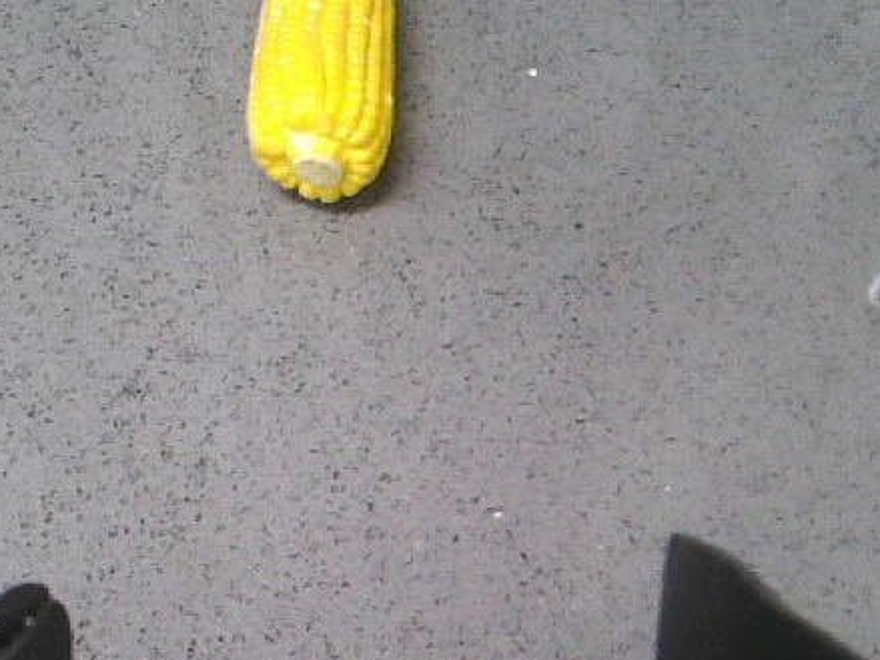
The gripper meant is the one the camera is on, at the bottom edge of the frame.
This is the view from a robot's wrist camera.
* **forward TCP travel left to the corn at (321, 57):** 26 centimeters
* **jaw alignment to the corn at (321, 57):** left by 2 centimeters, then up by 5 centimeters
